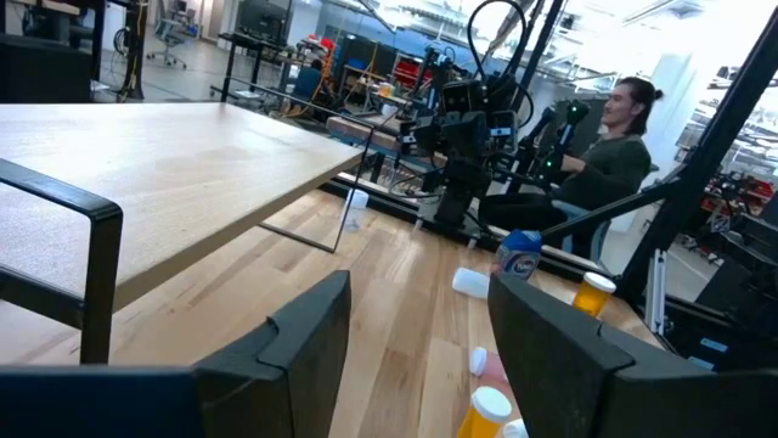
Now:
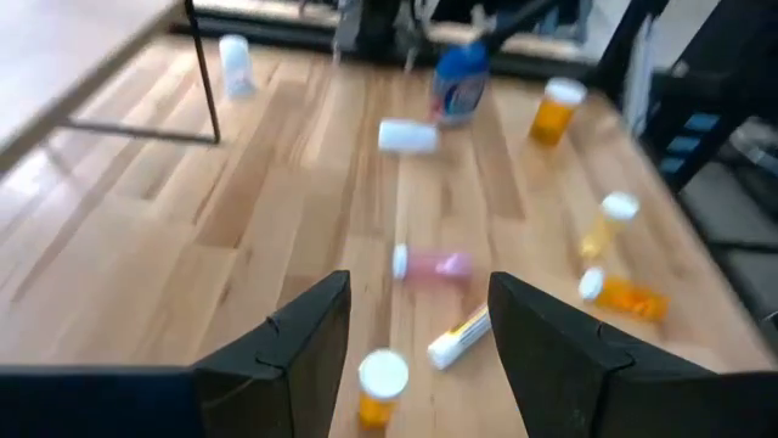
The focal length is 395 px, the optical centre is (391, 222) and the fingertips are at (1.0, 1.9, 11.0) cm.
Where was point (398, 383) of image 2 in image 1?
[506, 408]
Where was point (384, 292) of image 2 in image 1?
[464, 381]
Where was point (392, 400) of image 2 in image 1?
[501, 421]
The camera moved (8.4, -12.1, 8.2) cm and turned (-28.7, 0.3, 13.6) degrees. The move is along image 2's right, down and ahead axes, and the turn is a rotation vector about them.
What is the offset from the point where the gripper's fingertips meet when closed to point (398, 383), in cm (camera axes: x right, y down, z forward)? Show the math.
Same point in image 1: (506, 408)
Lens distortion: small
Corrected for the turn = (506, 408) rotated by (28.7, -0.3, -13.6) degrees = (509, 171)
Disparity in y = 171 - 383 = -212 px
Pixels from centre = 171 - 222 = -51 px
Depth = (focal length × move down - pixels from centre × move ahead) / disparity = (395 × (-12.1) - (-51) × 8.2) / (-212) = (-4779.5 - (-418.2)) / (-212) = -4361.3 / (-212) = 20.6 cm
Right of the camera = (x - centre x) × depth / focal length = (398 - 391) × 20.6 / 395 = 0.4 cm
Down from the camera = (y - centre y) × depth / focal length = (383 - 222) × 20.6 / 395 = 8.4 cm
From the fingertips = (right, down, depth) - fingertips = (0.4, 8.4, 20.6) - (1.0, 1.9, 11.0) = (-0.6, 6.5, 9.6) cm
Would closing now pinch that exact spot? no
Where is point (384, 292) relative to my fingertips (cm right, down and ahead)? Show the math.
Same point in image 1: (464, 381)
Lens distortion: small
Corrected for the turn = (464, 381) rotated by (28.7, -0.3, -13.6) degrees = (468, 157)
Disparity in y = 157 - 292 = -135 px
Pixels from centre = 157 - 222 = -65 px
Depth = (focal length × move down - pixels from centre × move ahead) / disparity = (395 × (-12.1) - (-65) × 8.2) / (-135) = (-4779.5 - (-533)) / (-135) = -4246.5 / (-135) = 31.5 cm
Right of the camera = (x - centre x) × depth / focal length = (384 - 391) × 31.5 / 395 = -0.6 cm
Down from the camera = (y - centre y) × depth / focal length = (292 - 222) × 31.5 / 395 = 5.6 cm
From the fingertips = (right, down, depth) - fingertips = (-0.6, 5.6, 31.5) - (1.0, 1.9, 11.0) = (-1.6, 3.7, 20.5) cm
Would closing now pinch that exact spot? no
